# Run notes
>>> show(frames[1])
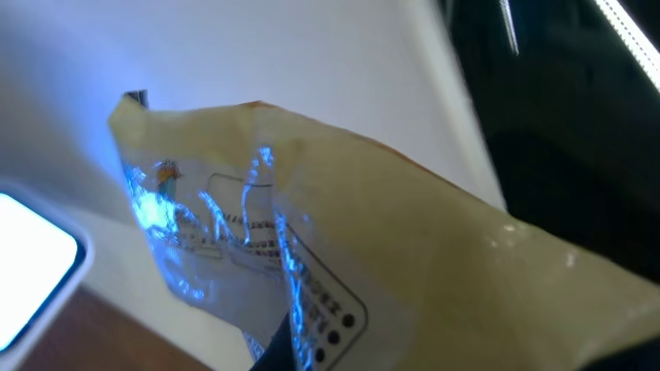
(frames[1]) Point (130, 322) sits 35.3 centimetres from the camera.
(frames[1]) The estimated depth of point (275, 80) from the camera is 24.3 centimetres.
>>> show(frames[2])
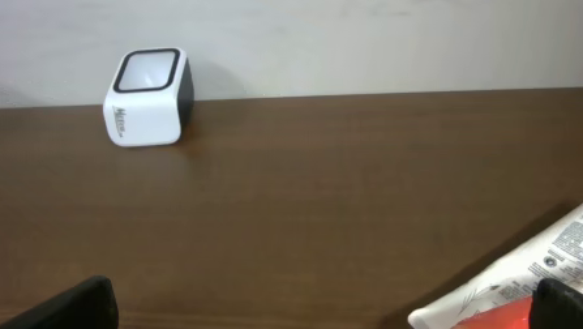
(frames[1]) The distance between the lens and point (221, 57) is 23.3 centimetres.
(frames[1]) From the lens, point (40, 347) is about 27.4 centimetres away.
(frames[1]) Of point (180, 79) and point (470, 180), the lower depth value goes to point (180, 79).
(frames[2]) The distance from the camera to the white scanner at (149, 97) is 51.4 centimetres.
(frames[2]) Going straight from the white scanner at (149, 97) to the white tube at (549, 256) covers 44.2 centimetres.
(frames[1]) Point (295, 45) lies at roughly 23.4 centimetres from the camera.
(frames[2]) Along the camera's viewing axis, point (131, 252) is 37.4 centimetres out.
